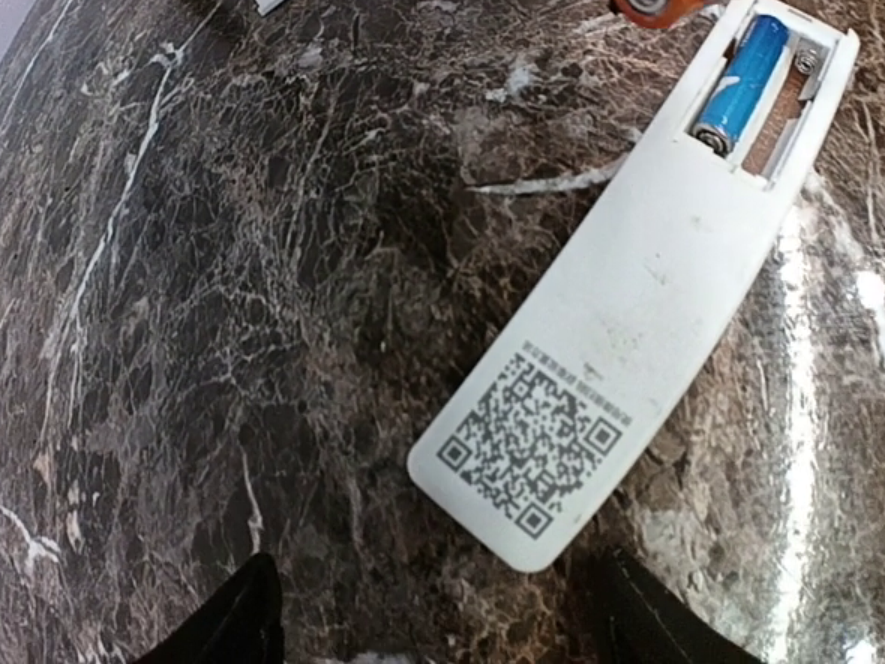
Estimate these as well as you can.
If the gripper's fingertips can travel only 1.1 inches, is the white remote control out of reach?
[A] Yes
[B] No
[A]
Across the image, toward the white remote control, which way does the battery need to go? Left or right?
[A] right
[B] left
[B]
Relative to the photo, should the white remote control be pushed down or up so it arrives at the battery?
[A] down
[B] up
[B]
